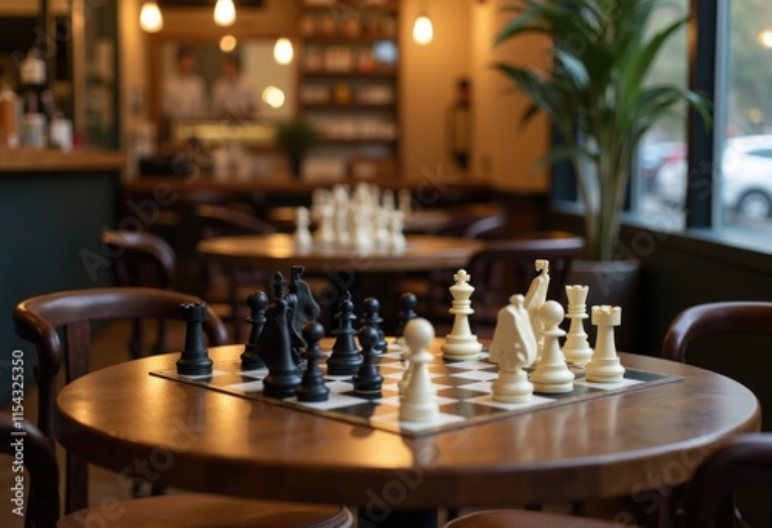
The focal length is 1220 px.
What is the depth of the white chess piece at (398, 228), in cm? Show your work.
Endpoints: (396, 209), (398, 251)
True size ≈ 18.6 cm
Size in the image = sqrt((398 - 396)^2 + (251 - 209)^2) = 42 px
Depth = focal length * true size / size in the image = 1220 * 18.6 / 42 = 540.3 cm
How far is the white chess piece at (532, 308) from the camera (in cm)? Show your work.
Endpoints: (547, 259), (536, 358)
True size ≈ 19.4 cm
Size in the image = sqrt((547 - 536)^2 + (358 - 259)^2) = 100 px
Depth = focal length * true size / size in the image = 1220 * 19.4 / 100 = 236.7 cm
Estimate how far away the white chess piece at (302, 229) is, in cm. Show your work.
Endpoints: (300, 206), (305, 247)
True size ≈ 18.4 cm
Size in the image = sqrt((305 - 300)^2 + (247 - 206)^2) = 41 px
Depth = focal length * true size / size in the image = 1220 * 18.4 / 41 = 547.5 cm
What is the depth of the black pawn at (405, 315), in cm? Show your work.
Endpoints: (407, 292), (401, 337)
True size ≈ 8.7 cm
Size in the image = sqrt((407 - 401)^2 + (337 - 292)^2) = 45 px
Depth = focal length * true size / size in the image = 1220 * 8.7 / 45 = 235.9 cm
